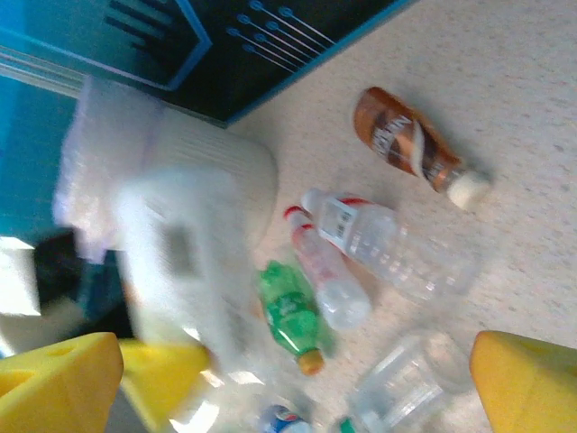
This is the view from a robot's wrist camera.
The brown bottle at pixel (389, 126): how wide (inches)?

2 in.

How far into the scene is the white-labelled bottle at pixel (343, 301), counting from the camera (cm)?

36 cm.

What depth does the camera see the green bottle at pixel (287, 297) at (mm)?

451 mm.

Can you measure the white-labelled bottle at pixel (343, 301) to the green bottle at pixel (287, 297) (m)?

0.11 m.

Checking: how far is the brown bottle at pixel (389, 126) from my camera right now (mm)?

340 mm.

